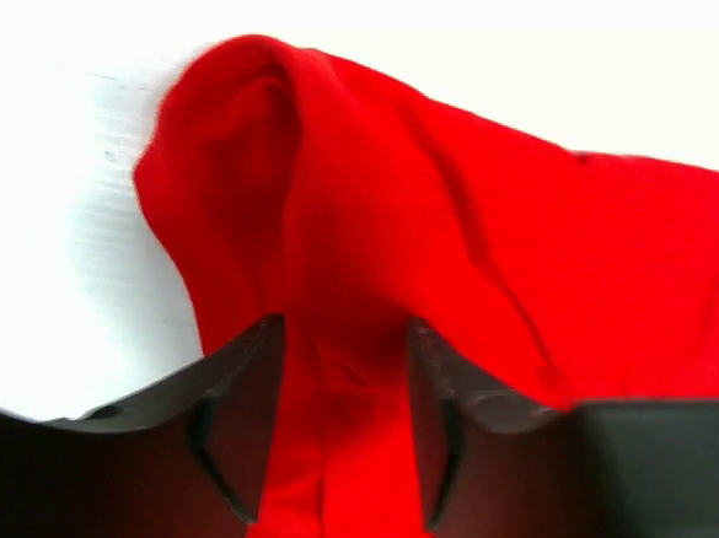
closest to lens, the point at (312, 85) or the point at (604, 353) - the point at (312, 85)
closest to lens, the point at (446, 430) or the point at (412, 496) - the point at (446, 430)
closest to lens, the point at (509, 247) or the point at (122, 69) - the point at (122, 69)
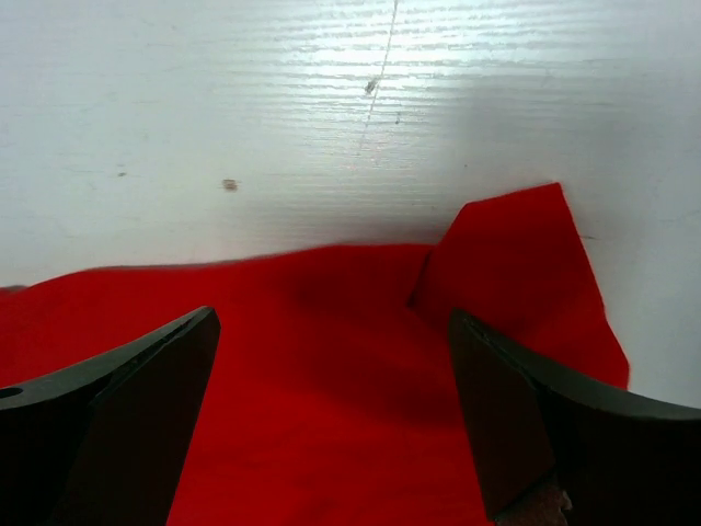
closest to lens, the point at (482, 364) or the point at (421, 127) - the point at (482, 364)
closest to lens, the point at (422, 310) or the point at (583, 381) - the point at (583, 381)
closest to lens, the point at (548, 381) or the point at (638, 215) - the point at (548, 381)
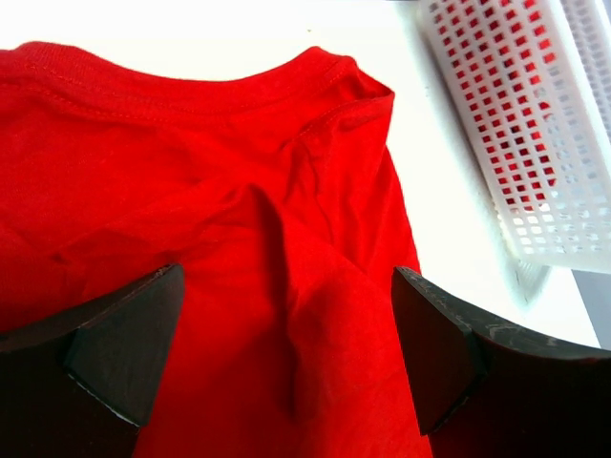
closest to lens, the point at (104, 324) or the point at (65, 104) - the point at (104, 324)
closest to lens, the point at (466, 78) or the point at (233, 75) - the point at (233, 75)
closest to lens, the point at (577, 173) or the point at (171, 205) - the point at (171, 205)
